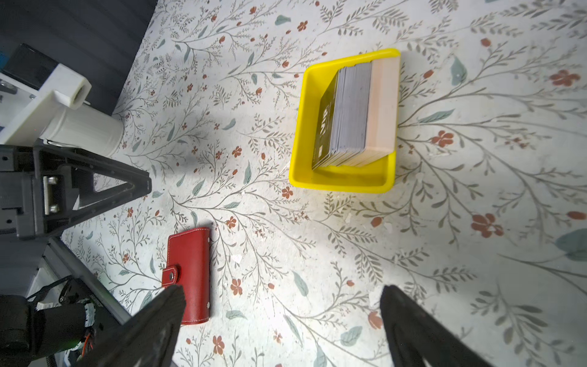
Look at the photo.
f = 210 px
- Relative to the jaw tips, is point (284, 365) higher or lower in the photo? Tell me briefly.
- Point (284, 365) is lower in the photo.
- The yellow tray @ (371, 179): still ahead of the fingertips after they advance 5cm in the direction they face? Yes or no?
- Yes
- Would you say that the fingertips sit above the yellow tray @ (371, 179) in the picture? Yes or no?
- No.
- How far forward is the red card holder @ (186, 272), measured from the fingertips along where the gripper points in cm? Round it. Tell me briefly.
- 12cm ahead.
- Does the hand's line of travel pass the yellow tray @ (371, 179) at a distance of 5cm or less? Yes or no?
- No
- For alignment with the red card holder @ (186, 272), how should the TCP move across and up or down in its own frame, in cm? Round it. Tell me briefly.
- The gripper should go 12cm to the left and 12cm down.
